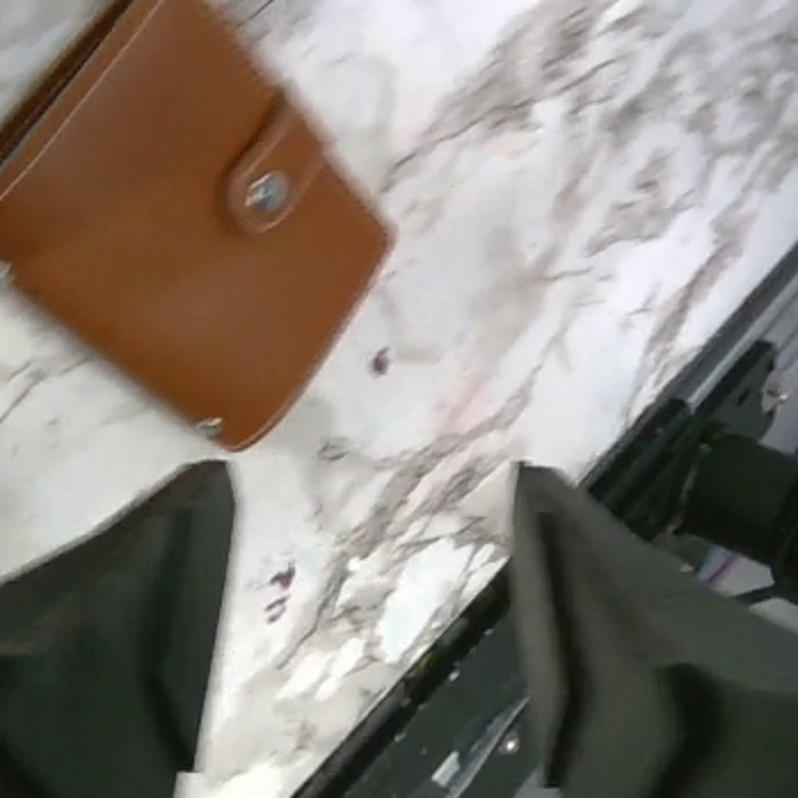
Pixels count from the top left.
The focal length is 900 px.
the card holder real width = 10.2 cm
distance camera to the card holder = 20.8 cm
